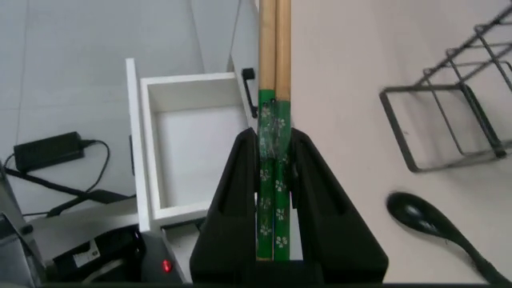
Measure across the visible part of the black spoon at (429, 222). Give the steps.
True size ≈ 13.8 cm
Edges: (388, 195), (494, 266)
Size in pixels = √((494 − 388)² + (266 − 195)²) = 128 px
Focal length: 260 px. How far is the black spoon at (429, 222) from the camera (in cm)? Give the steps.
Distance from the camera = focal length × true size / size in pixels = 260 × 13.8 / 128 = 28.0 cm
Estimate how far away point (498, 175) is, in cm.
35.9
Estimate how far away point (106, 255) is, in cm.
71.4
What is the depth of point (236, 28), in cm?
56.4
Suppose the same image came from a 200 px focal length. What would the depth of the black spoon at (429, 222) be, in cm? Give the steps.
Distance from the camera = focal length × true size / size in pixels = 200 × 13.8 / 128 = 21.6 cm
